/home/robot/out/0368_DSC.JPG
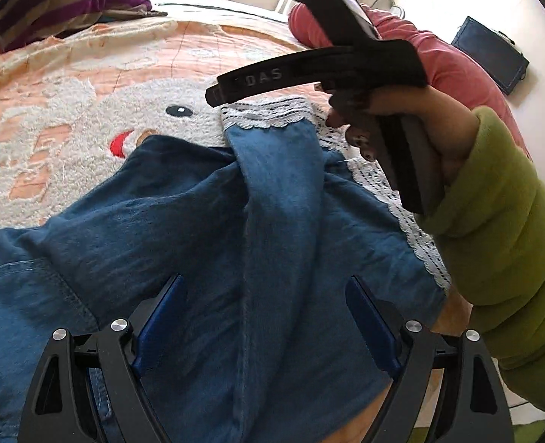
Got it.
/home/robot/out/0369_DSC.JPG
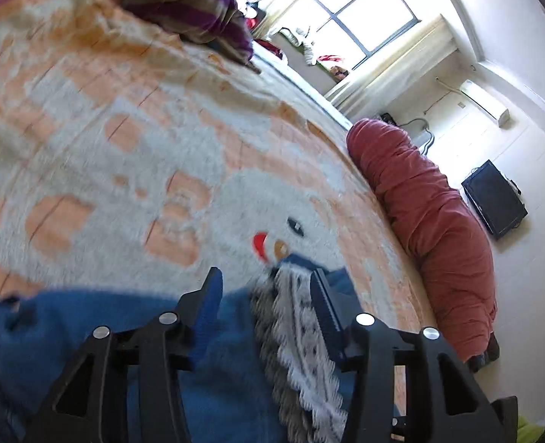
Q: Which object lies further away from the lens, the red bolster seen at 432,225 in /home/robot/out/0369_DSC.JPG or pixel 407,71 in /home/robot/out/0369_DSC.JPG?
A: pixel 407,71 in /home/robot/out/0369_DSC.JPG
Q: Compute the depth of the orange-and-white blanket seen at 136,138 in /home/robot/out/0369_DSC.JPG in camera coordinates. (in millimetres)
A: 201
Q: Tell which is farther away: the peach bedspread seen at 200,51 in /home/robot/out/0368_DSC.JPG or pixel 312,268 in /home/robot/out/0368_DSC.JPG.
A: peach bedspread seen at 200,51 in /home/robot/out/0368_DSC.JPG
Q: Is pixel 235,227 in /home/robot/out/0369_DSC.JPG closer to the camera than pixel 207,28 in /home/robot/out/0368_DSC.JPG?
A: yep
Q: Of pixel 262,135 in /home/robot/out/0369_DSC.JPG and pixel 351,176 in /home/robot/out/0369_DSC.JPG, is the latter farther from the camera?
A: yep
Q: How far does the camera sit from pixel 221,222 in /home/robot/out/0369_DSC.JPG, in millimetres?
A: 228
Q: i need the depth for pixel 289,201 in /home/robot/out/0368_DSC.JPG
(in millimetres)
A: 160
